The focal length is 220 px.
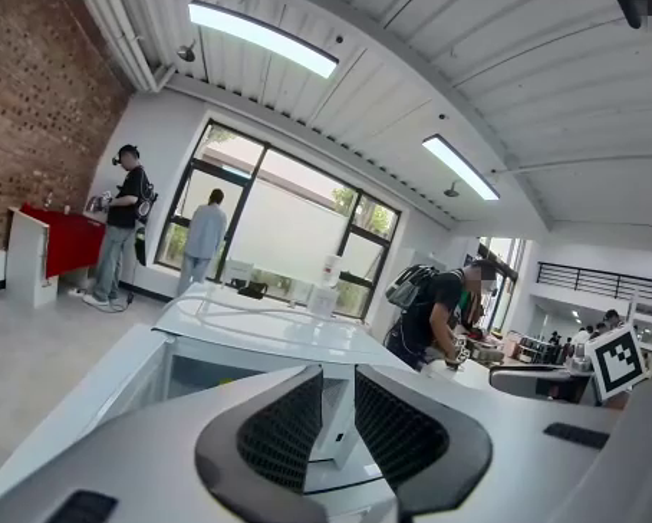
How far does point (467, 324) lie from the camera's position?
12.595 feet

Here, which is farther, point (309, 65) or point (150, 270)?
point (150, 270)

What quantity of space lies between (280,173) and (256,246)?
117.1 centimetres

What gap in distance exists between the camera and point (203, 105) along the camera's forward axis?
239.4 cm

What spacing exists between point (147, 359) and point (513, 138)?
2.69 m

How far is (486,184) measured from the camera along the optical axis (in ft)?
6.15

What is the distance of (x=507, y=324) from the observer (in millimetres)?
4445

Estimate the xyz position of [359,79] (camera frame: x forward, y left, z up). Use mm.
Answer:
(1676, -296, 1725)

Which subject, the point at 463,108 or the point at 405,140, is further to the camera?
the point at 405,140

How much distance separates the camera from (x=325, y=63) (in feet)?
4.14

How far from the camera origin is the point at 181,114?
2.32 metres

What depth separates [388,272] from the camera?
3762 mm

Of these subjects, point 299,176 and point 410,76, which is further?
point 299,176

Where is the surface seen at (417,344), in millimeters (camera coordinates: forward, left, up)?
(1429, -650, -600)

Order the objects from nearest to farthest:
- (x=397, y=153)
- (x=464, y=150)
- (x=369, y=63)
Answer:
(x=369, y=63)
(x=464, y=150)
(x=397, y=153)

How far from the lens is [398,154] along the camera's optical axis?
2.69 m

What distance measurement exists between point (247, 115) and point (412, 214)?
10.168 ft

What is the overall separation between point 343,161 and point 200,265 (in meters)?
2.39

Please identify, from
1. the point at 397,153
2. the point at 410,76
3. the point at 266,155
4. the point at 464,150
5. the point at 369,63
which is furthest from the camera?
the point at 266,155

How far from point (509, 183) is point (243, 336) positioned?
2932 mm

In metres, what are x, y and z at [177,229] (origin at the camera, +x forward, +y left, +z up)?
(2.771, 2.119, 0.452)

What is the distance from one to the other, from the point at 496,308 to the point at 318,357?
607.6cm

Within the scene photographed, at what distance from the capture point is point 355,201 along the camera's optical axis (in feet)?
11.68
